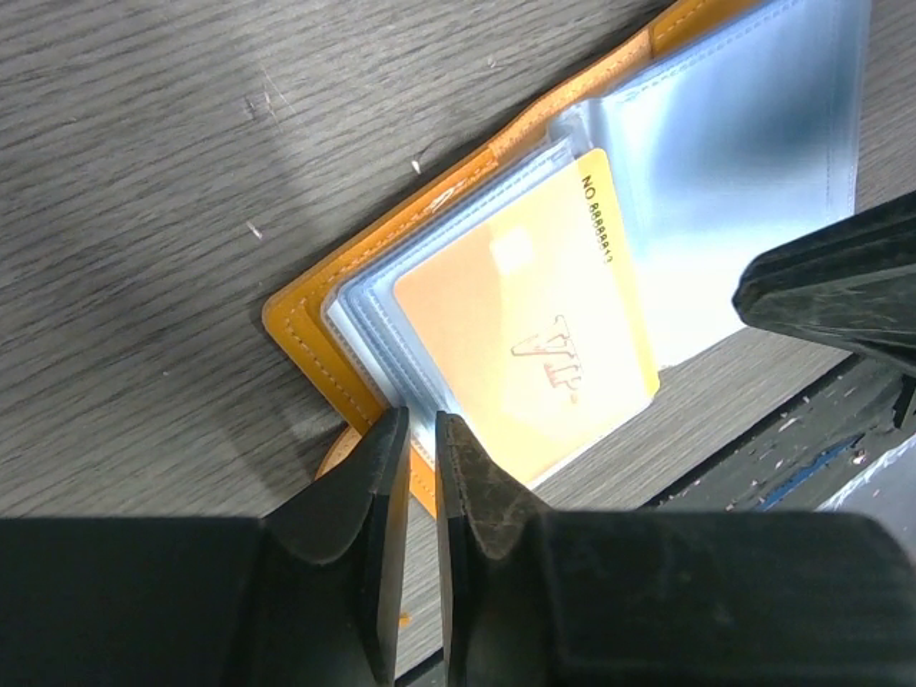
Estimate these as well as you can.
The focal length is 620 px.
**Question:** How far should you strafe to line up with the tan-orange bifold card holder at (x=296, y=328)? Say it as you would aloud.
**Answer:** Two centimetres to the left

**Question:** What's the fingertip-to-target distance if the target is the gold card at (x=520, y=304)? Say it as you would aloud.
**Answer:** Four centimetres

